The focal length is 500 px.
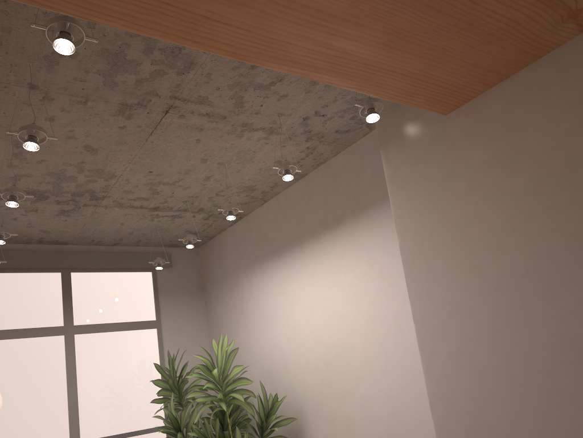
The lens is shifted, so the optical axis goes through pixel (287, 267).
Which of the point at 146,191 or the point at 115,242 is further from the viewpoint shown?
the point at 115,242

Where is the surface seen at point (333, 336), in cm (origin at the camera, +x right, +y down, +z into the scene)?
(39, 58, 429)

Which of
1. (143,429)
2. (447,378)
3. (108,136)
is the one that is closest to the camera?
(447,378)

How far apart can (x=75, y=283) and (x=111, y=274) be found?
413 mm

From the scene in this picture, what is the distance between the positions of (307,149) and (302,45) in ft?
7.53

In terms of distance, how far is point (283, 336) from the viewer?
492 cm

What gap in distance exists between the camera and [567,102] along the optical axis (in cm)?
200

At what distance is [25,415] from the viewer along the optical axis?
196 inches

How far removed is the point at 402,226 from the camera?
271cm

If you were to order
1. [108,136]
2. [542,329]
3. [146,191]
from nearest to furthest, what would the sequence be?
[542,329] < [108,136] < [146,191]

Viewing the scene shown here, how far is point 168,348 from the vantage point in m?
5.98

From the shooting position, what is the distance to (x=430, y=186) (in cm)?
256

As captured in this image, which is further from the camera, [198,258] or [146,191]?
[198,258]

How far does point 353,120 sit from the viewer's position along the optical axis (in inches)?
145

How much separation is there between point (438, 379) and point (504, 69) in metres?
1.46

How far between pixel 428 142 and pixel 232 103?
52.4 inches

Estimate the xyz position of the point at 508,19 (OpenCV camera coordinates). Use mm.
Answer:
(791, -889, 1803)

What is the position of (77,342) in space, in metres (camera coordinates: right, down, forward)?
(-2.27, 0.80, 5.42)

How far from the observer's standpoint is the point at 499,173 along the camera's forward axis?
2.24 m

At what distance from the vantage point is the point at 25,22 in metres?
2.30

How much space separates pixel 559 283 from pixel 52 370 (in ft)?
16.0

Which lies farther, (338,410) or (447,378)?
(338,410)

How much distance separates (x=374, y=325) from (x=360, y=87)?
218cm
